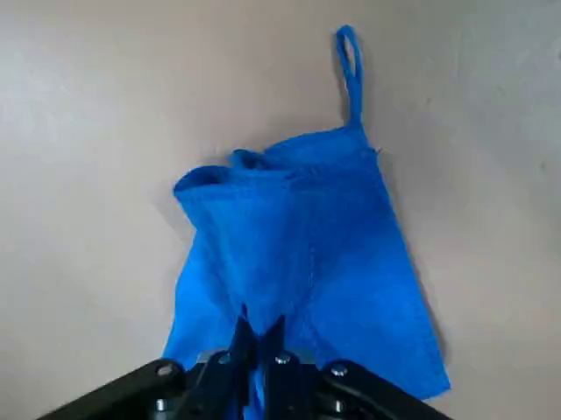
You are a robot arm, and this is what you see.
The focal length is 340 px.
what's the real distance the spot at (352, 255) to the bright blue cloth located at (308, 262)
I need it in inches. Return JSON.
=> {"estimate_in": 0.8}
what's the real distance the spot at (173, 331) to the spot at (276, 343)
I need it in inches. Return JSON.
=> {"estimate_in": 2.5}
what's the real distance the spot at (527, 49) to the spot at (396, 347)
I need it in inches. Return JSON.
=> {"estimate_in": 5.8}
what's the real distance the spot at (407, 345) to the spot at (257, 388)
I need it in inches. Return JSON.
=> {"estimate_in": 2.9}
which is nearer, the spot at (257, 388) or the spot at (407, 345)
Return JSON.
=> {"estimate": "spot at (257, 388)"}
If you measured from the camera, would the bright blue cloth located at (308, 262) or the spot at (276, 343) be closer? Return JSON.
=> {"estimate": "spot at (276, 343)"}
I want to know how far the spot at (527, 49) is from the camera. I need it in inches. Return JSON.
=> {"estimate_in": 6.0}
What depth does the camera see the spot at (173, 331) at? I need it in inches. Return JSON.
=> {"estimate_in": 6.3}
